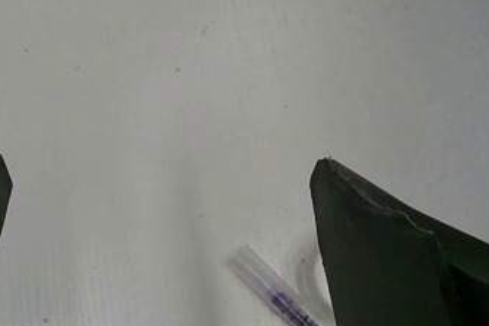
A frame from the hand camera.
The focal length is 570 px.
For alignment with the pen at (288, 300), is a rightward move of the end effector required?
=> yes
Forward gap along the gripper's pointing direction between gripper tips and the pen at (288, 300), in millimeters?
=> 34 mm or so.
